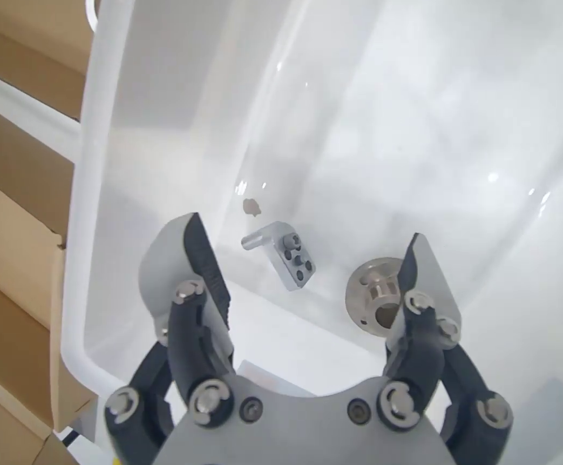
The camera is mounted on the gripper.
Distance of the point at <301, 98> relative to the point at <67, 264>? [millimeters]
133
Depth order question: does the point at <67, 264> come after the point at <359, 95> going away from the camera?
No.
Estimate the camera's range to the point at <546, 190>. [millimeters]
123
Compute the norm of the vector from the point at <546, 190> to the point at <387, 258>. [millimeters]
89
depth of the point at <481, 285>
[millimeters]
146
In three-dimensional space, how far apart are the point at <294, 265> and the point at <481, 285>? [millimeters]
112
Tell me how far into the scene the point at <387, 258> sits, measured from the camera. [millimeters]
153
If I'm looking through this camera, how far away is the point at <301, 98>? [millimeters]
139
